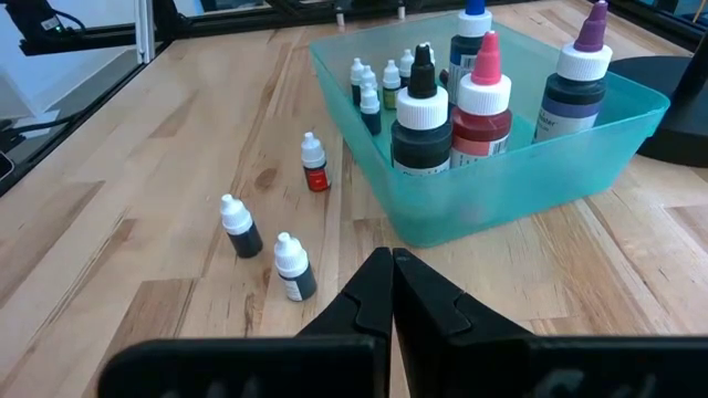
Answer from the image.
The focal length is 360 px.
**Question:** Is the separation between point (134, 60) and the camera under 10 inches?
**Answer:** no

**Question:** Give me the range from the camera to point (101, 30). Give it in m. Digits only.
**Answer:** 0.647

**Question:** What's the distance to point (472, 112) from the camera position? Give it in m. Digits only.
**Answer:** 0.197

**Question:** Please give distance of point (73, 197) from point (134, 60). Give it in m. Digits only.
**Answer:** 0.373

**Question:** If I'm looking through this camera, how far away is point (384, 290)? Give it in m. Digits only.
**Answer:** 0.076

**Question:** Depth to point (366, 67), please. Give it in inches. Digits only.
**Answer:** 14.1

